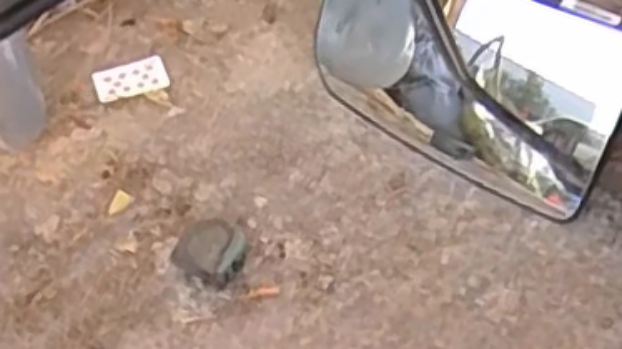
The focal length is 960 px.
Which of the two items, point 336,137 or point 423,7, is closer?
point 336,137

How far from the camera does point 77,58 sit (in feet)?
3.941

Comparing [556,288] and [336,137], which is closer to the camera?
[556,288]

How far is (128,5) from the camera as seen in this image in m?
1.247

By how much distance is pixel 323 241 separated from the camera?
0.989m

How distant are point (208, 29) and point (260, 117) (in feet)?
0.571

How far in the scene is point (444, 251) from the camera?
3.181 feet

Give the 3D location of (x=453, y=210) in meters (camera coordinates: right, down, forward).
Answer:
(0.147, 0.037, 1.004)

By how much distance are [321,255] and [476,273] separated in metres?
0.155

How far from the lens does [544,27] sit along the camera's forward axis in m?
1.425

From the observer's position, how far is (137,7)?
1.243 m

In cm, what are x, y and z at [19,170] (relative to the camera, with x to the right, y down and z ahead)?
(-33.1, -0.5, 108.5)

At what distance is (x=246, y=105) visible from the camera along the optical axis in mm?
1121

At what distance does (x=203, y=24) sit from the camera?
1.222 meters

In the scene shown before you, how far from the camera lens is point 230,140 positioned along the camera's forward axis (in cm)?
109.4

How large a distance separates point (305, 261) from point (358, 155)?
0.504 feet

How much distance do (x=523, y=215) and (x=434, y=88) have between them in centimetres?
54.9

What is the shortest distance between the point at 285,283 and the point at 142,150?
0.255m

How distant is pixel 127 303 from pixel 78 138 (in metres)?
0.246

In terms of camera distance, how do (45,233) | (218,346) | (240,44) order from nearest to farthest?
(218,346) → (45,233) → (240,44)

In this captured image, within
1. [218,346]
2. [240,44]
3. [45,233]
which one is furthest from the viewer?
[240,44]

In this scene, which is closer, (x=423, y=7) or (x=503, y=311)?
(x=503, y=311)

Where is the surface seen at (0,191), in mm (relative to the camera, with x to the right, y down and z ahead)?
(-345, 19, 1063)
